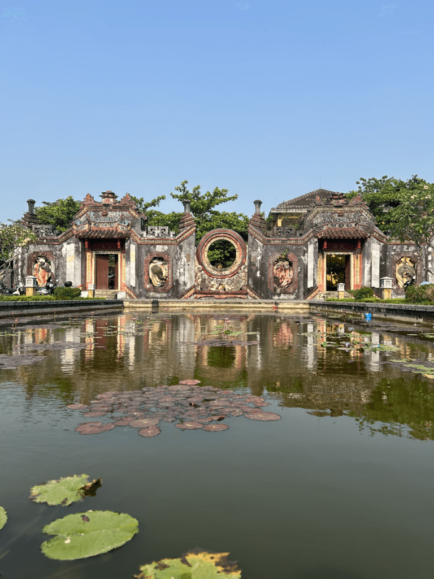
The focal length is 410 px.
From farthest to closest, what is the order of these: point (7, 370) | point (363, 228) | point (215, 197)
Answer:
point (215, 197) > point (363, 228) > point (7, 370)

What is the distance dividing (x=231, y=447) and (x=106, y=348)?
4.68 metres

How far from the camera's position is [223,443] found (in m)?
2.49

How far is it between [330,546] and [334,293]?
27200 mm

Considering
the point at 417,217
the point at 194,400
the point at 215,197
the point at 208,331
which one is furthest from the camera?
the point at 215,197

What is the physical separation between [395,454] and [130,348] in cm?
503

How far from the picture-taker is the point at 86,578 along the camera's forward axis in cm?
139

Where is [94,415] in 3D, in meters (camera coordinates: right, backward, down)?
(-0.90, -3.03, 0.93)

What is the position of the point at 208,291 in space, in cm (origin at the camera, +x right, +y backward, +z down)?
(-56, -2803, 14)

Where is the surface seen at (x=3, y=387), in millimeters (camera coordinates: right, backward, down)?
(-2056, -3951, 940)

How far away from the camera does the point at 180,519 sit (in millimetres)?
1690

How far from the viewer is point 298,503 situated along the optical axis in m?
1.80

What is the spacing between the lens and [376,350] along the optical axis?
6.47 m

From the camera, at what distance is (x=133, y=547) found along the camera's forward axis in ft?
4.99

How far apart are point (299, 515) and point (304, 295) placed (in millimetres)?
27059

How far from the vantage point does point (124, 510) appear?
1.75m

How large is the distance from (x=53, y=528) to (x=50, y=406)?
5.75 feet

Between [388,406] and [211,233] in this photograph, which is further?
[211,233]

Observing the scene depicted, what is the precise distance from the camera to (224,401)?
3.45m

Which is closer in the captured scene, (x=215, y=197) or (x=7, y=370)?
(x=7, y=370)

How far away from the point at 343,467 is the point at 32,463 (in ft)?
5.44

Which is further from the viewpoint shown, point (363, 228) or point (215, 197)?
point (215, 197)

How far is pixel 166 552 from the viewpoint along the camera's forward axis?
150 centimetres
